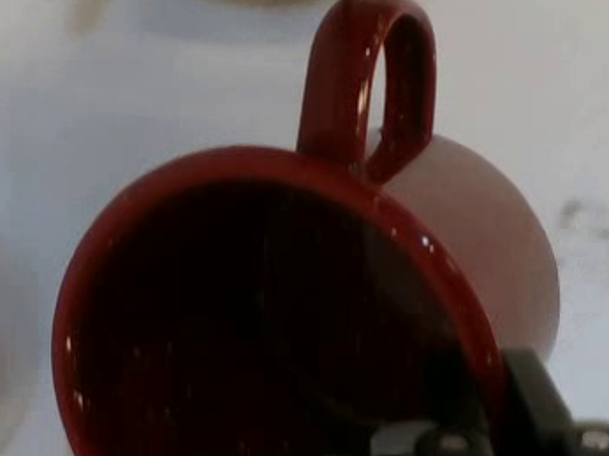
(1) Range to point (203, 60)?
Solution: 35.6 cm.
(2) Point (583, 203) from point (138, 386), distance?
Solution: 16.8 cm.
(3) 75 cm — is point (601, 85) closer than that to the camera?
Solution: Yes.
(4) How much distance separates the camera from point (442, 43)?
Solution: 35.0 cm.
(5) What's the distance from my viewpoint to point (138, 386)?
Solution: 22.2 cm.
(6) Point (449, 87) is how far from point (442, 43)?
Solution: 1.6 cm.
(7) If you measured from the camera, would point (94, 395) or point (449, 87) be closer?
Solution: Point (94, 395).
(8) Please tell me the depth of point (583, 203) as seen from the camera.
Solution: 33.2 cm.
